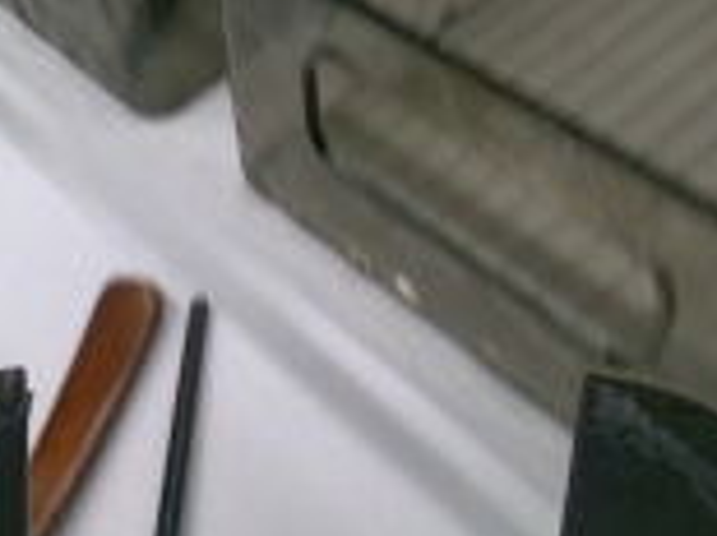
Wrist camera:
### Determine whether the spot at [330, 376] is located at a distance greater than 0.13 m from the camera. (yes/no)
Yes.

### What's the distance from my viewpoint to the spot at [182, 233] (meters)? Number only.
0.251

### The spot at [464, 348] is how far from the camera (meters)? Number only.
0.227

### From where this photo was taken, how far away is the spot at [104, 150] (meters)? Number only.
0.270

### Which of the spot at [71, 256] and the spot at [321, 80] is at the front, depth-wise?
spot at [321, 80]

### How far into the scene is the spot at [455, 256], counting from the camera (meters)? Number only.
0.205

